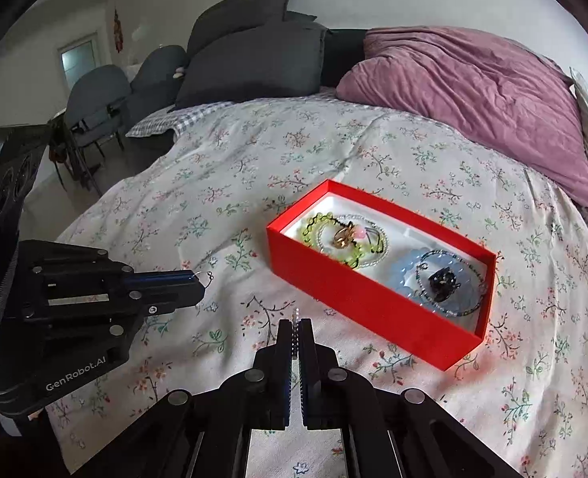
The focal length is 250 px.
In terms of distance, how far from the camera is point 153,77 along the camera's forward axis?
1.071 m

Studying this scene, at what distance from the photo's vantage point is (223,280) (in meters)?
0.224

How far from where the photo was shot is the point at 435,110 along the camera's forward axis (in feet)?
1.554

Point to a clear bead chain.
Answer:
(296,316)

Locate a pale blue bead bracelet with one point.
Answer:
(405, 272)

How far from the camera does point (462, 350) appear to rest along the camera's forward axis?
0.125 m

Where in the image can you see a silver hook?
(206, 277)

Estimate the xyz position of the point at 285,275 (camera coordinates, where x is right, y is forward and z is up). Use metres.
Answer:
(-0.007, 0.218, -0.032)

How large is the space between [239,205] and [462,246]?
9.97 inches

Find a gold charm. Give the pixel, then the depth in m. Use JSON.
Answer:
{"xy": [343, 236], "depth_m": 0.213}

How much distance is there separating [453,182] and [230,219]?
31.8 centimetres

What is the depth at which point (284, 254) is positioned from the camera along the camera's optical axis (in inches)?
7.83

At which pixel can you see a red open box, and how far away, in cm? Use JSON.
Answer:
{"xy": [359, 302], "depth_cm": 17.0}

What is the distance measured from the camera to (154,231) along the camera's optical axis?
11.39 inches

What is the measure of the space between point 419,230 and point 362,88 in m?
0.539

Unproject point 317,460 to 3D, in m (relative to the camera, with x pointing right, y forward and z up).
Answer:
(0.015, 0.112, -0.142)

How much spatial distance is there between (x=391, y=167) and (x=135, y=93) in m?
1.437

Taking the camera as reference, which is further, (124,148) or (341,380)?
(124,148)

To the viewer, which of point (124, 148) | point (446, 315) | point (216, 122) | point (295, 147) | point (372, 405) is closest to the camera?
point (372, 405)

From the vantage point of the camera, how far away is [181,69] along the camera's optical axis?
1087 mm

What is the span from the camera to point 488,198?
10.97 inches

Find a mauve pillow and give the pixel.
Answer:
(479, 97)

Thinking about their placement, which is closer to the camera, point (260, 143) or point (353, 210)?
point (353, 210)
